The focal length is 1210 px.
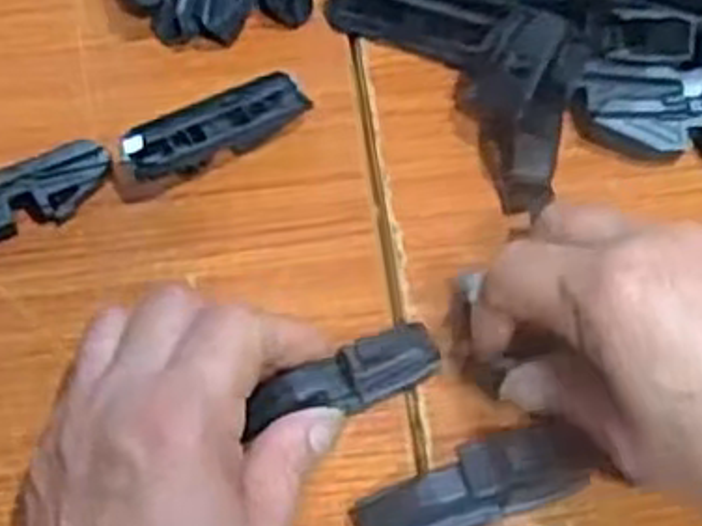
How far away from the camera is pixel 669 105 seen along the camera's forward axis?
0.454 meters

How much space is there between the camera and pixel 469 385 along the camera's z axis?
0.413 metres

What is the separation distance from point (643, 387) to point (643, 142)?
0.512 feet

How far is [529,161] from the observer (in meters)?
0.447

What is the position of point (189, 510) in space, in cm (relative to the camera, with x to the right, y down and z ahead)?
(-4.4, 6.8, 32.8)

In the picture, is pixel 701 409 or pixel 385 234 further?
pixel 385 234

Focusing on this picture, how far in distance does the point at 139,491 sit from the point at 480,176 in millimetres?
198

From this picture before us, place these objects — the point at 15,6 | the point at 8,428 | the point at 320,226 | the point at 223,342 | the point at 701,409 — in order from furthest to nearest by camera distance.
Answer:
the point at 15,6 > the point at 320,226 > the point at 8,428 > the point at 223,342 > the point at 701,409

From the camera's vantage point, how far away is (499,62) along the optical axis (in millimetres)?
456

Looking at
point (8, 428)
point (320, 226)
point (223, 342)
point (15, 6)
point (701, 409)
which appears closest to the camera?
point (701, 409)

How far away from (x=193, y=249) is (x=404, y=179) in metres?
0.084

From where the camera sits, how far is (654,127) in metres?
0.453

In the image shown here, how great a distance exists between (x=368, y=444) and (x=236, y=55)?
0.605 feet

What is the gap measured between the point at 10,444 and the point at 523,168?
207mm

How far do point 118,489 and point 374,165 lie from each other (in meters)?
0.186

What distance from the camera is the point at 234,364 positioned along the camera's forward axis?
1.154ft

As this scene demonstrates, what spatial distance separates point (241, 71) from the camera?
0.497 m

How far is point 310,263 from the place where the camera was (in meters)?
0.445

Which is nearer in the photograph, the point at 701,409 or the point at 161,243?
the point at 701,409

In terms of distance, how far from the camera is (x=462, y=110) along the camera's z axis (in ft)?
1.568

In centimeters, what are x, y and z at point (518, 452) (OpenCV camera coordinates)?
(5.2, 5.9, 37.6)

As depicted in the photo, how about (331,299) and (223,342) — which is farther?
(331,299)

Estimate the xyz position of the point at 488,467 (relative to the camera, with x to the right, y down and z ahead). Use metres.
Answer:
(0.042, 0.063, 0.373)
